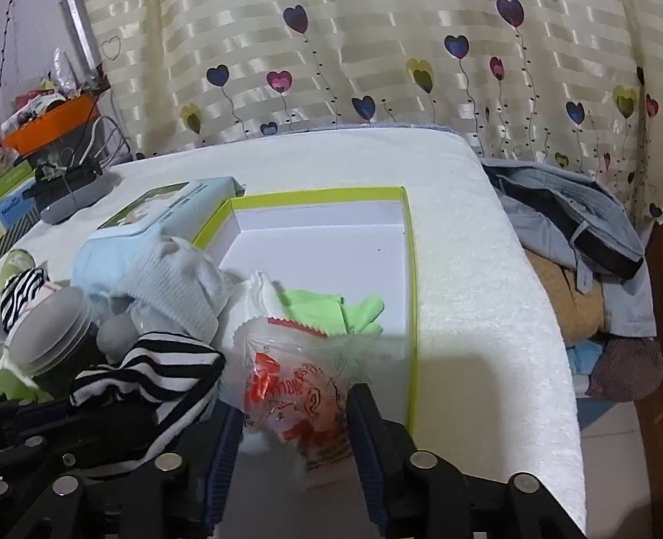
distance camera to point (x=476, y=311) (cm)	20.3
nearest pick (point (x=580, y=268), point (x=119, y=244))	point (x=119, y=244)
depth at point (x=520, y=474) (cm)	6.7
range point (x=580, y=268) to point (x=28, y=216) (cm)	101.5
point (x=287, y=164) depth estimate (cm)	42.3
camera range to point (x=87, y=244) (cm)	21.4
